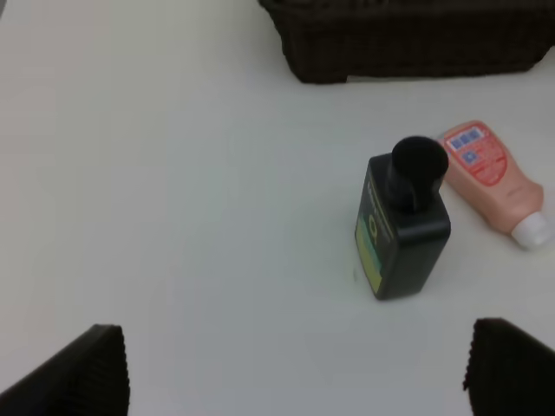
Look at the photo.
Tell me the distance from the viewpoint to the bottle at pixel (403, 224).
About 31.4cm
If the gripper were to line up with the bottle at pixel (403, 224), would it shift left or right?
Right
